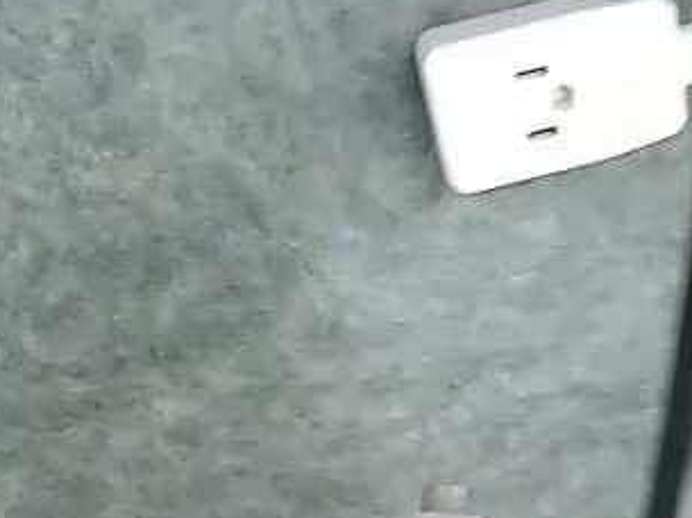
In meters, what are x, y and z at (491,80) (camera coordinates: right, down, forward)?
(0.029, -0.035, 0.206)

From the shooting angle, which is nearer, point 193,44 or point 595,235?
point 193,44

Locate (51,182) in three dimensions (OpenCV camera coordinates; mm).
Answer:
(-63, -16, 234)

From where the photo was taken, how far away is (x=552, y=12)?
20.6 cm

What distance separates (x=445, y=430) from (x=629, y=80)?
0.118m

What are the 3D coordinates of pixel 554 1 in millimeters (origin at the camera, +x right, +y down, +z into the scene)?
(43, -53, 215)

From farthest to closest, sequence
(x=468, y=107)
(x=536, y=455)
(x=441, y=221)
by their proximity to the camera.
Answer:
1. (x=536, y=455)
2. (x=441, y=221)
3. (x=468, y=107)

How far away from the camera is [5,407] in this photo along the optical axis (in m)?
0.268

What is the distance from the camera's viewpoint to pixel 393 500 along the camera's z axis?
29.9cm

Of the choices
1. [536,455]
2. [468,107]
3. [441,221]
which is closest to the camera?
[468,107]

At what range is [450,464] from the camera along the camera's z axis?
0.955 ft

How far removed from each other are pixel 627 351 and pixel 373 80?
10.5cm

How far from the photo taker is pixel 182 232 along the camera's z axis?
0.243 meters

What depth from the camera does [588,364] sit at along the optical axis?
0.274 m

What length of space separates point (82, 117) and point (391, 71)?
0.065 meters

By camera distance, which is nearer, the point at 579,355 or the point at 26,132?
the point at 26,132

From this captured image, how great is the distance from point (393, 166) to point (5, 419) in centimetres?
11.9

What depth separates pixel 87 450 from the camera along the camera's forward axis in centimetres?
27.9

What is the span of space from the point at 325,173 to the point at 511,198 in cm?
4.4

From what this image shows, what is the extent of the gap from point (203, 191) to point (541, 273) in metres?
0.084

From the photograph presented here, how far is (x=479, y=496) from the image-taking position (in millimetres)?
300

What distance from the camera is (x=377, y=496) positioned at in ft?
0.973
